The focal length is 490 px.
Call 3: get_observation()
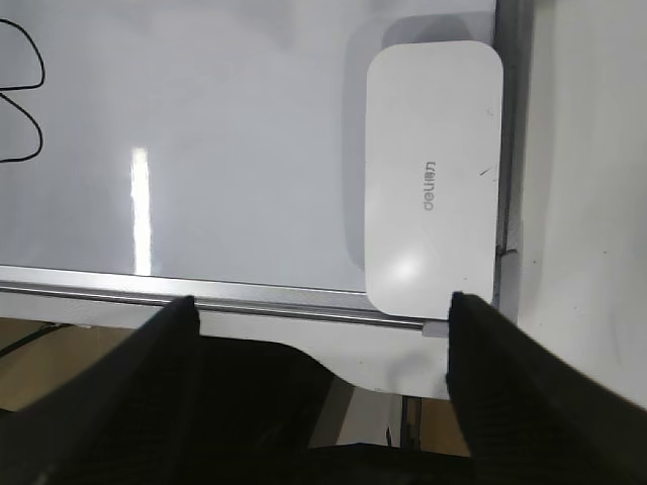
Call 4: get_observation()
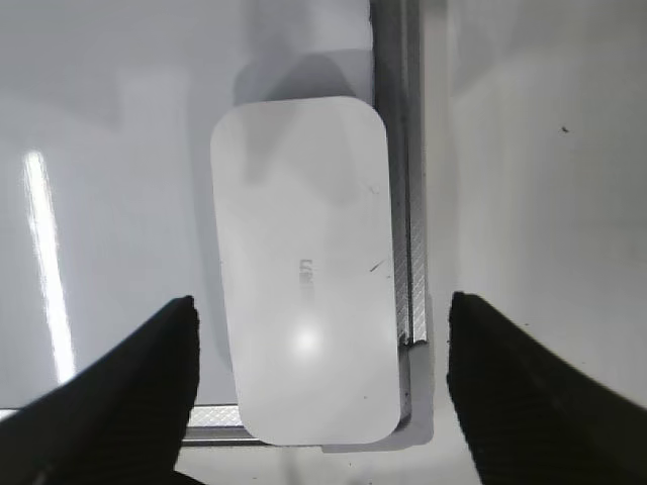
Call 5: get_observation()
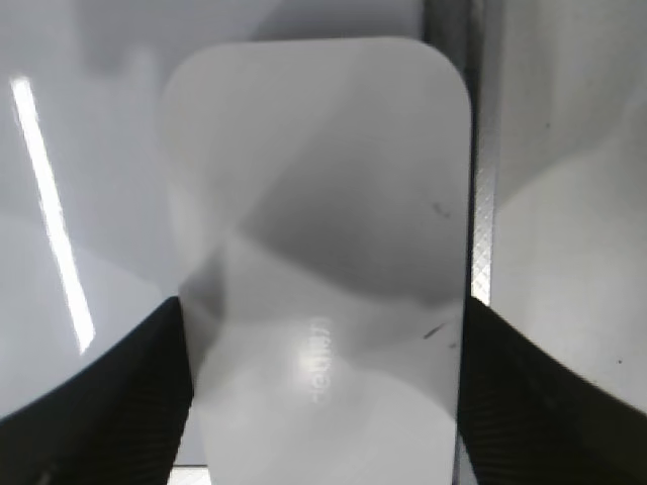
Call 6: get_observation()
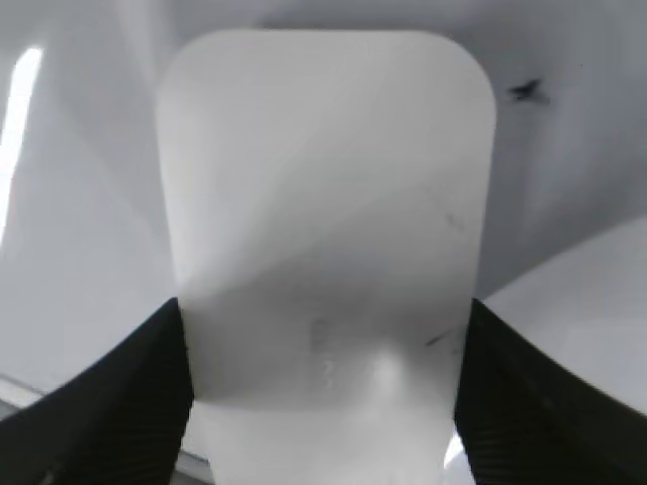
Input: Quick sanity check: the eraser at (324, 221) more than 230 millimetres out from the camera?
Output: no
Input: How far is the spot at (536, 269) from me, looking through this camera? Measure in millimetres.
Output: 129 millimetres
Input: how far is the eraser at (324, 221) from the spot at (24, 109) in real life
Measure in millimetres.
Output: 81 millimetres
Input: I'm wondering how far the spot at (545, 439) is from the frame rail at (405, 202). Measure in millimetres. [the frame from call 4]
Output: 136 millimetres
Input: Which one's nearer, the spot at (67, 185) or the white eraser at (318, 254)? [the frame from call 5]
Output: the white eraser at (318, 254)
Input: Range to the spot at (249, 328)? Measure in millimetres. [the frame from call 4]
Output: 183 millimetres
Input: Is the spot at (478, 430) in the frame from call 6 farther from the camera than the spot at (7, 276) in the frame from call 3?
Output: no
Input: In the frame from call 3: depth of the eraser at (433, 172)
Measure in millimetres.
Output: 234 millimetres
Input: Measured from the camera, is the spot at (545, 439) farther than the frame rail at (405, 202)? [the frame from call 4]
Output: no
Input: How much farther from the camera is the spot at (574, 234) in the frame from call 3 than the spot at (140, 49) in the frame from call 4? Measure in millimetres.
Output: 71 millimetres
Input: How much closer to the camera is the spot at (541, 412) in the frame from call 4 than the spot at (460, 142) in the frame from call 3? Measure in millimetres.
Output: 154 millimetres
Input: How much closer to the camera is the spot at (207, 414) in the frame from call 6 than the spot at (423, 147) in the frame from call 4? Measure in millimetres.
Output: 83 millimetres
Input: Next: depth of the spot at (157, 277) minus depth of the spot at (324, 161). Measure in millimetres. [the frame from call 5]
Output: 45 millimetres
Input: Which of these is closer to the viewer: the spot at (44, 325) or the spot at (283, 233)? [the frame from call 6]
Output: the spot at (283, 233)
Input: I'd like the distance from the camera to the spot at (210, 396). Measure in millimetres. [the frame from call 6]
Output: 118 millimetres
